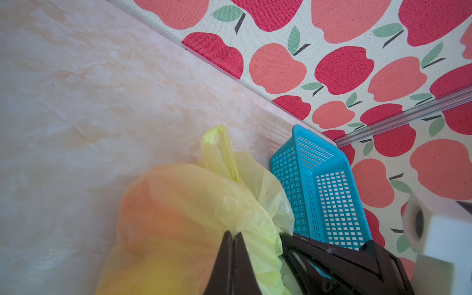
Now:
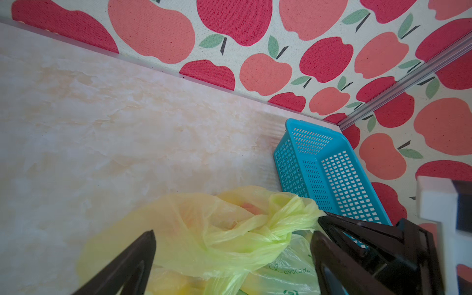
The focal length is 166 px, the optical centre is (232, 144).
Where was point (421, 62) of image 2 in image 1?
[432, 97]
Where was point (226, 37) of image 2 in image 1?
[244, 13]
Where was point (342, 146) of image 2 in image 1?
[341, 165]
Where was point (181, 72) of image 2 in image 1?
[183, 42]
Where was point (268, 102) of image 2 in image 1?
[273, 102]
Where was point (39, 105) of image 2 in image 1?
out of view
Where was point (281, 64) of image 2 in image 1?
[297, 63]
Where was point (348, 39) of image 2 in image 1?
[373, 53]
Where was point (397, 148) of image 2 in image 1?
[388, 178]
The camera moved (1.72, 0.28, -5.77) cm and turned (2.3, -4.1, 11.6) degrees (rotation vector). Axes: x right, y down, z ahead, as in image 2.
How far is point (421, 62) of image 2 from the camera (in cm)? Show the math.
Match in image 1: (432, 97)
Lens distortion: small, but non-square pixels can throw off triangulation
Estimated depth: about 59.7 cm
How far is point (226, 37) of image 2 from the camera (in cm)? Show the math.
Match in image 1: (244, 13)
Lens distortion: small, but non-square pixels can throw off triangulation
Estimated depth: about 43.9 cm
